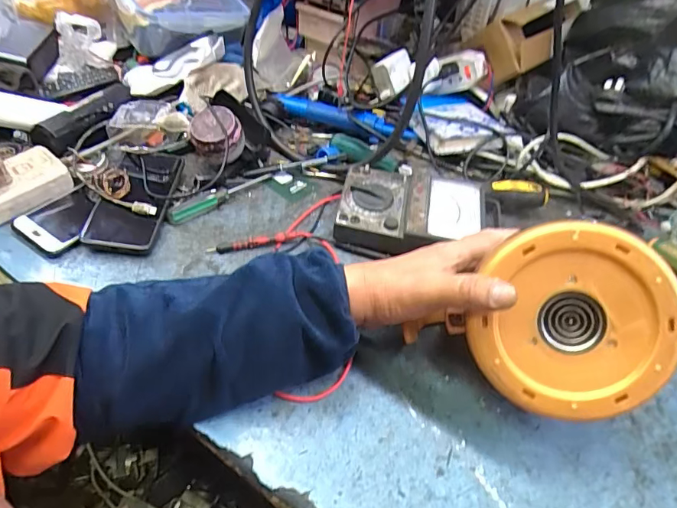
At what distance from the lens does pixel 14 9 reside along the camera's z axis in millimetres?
692

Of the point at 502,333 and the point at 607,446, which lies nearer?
the point at 502,333

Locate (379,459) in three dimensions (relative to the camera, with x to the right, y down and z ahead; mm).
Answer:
(32, 161, 373)

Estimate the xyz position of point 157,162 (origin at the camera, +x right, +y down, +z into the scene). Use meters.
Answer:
(-0.234, -0.118, 0.598)

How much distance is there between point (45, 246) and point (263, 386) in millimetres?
306

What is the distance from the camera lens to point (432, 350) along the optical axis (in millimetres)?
455

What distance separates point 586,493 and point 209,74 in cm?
65.2

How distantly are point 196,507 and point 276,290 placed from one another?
82.3 centimetres

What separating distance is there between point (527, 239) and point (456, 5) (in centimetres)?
47.7

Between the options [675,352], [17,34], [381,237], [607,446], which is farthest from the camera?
[17,34]

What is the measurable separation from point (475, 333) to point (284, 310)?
142mm

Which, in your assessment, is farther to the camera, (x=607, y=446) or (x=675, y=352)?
(x=607, y=446)

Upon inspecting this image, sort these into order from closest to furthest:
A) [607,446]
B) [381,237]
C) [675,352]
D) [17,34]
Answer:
[675,352]
[607,446]
[381,237]
[17,34]

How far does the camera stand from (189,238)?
0.53 m

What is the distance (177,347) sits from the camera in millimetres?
343

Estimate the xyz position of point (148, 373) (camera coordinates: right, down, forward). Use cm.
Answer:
(-13.9, 8.8, 33.9)

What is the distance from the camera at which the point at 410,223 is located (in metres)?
0.51

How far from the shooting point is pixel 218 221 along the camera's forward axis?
0.56 meters

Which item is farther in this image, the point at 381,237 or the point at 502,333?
the point at 381,237

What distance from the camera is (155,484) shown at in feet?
3.41

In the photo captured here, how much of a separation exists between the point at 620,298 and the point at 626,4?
0.44 meters

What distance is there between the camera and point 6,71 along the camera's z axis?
596 millimetres

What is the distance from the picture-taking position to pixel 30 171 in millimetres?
521
